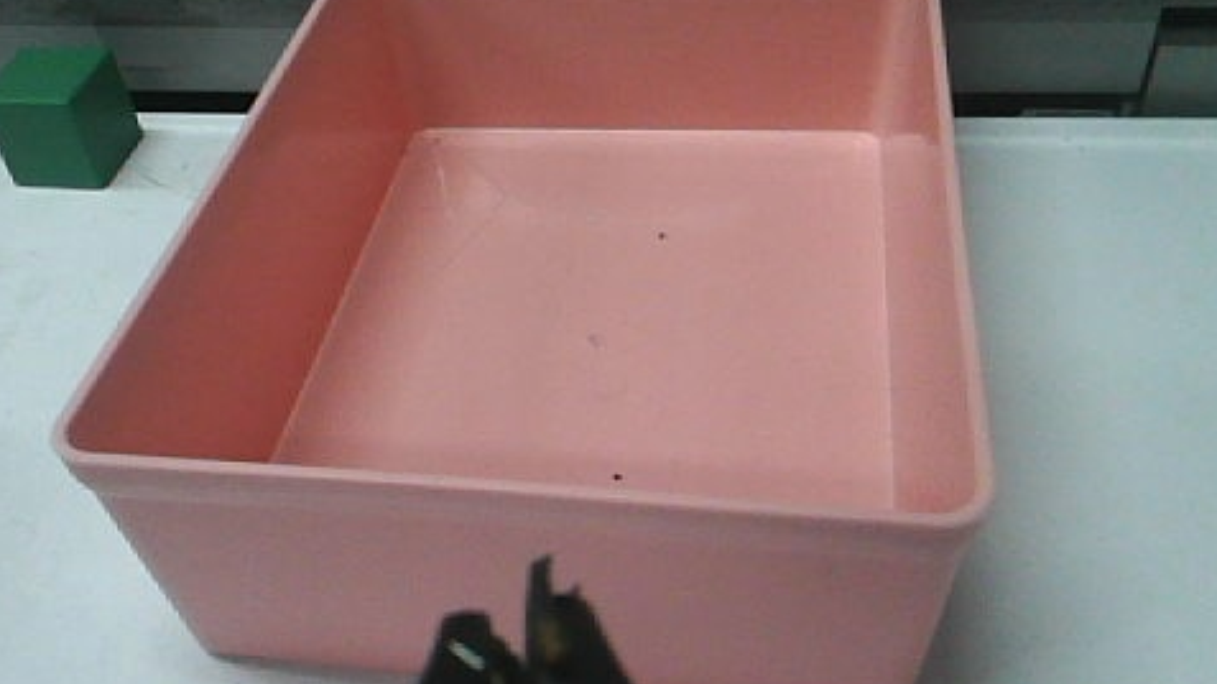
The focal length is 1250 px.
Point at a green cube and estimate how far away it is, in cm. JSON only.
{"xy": [59, 116], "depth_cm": 58.2}
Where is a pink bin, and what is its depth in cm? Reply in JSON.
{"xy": [570, 256], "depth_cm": 52.6}
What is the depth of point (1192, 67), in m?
0.55
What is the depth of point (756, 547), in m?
0.30
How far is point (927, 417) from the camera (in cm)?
36.4
